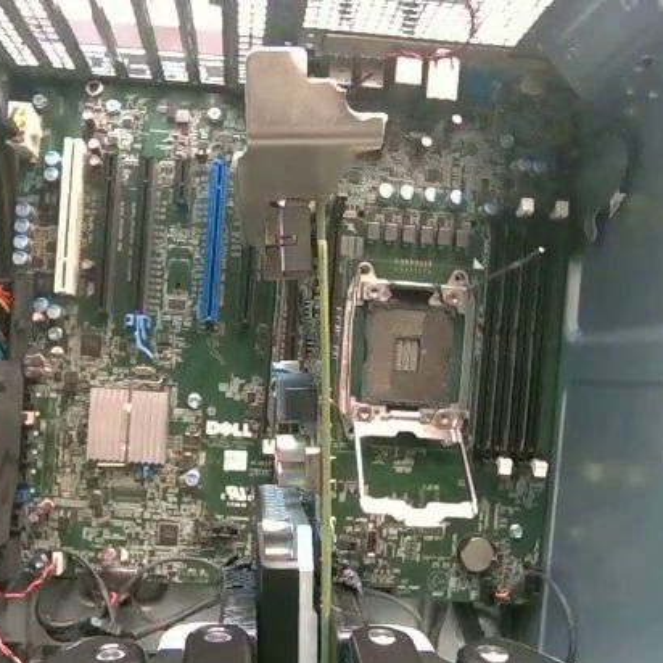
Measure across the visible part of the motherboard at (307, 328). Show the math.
Real size ≈ 30.2 cm
Edges: (34, 320), (557, 336)
Apparent size = √((557 - 34)² + (336 - 320)²) = 523 px
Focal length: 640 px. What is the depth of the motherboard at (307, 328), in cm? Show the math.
Depth = focal length × real size / apparent size = 640 × 30.2 / 523 = 37.0 cm
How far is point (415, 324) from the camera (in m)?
0.37
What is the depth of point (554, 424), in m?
0.37
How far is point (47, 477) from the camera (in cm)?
36.6
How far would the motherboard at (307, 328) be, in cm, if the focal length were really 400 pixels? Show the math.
Depth = focal length × real size / apparent size = 400 × 30.2 / 523 = 23.1 cm
